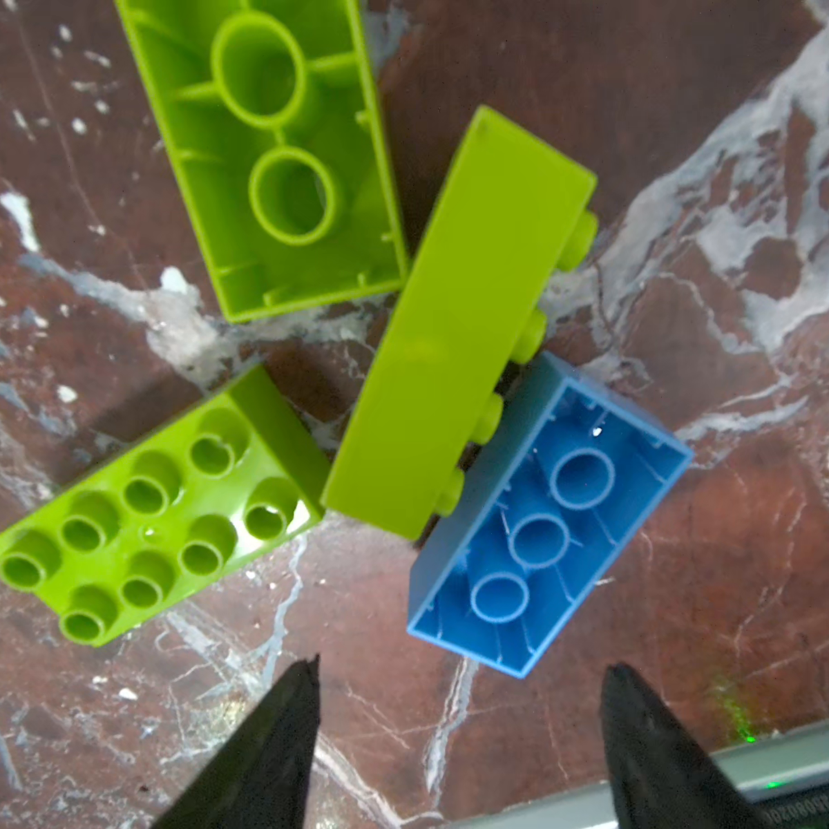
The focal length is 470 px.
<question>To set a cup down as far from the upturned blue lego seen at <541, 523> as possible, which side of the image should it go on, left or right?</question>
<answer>Left.</answer>
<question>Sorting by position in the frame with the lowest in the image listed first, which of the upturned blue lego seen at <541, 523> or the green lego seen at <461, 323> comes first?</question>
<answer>The upturned blue lego.</answer>
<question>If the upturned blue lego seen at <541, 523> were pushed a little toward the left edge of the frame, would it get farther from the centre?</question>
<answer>No.</answer>
